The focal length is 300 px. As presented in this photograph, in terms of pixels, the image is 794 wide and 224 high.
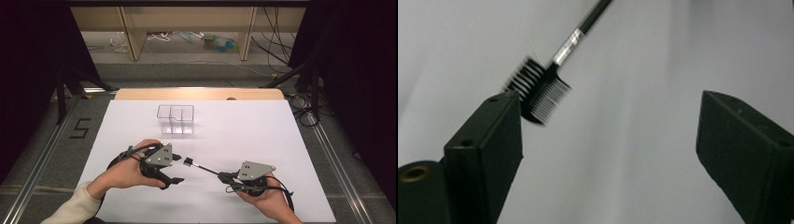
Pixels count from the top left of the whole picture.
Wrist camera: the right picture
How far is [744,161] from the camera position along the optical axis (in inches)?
3.09

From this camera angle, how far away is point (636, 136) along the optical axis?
0.686ft

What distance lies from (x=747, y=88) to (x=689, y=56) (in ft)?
0.151

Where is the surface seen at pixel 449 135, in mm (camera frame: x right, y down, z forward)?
(-109, 17, 221)

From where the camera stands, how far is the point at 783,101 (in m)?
0.209

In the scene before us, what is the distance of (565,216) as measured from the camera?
192 mm

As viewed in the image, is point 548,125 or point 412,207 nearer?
point 412,207

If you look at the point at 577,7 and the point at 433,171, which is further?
the point at 577,7

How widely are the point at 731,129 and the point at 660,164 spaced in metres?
0.121

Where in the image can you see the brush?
(569,52)

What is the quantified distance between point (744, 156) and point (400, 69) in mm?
272

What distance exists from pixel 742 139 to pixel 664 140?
129mm

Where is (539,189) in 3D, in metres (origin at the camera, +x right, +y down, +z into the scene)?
(-0.037, 0.050, 0.200)

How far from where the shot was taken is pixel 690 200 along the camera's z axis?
0.190m

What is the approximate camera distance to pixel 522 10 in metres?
0.266

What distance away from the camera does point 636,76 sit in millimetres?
228

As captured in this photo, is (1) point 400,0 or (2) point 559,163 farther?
(1) point 400,0

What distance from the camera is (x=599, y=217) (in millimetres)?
190
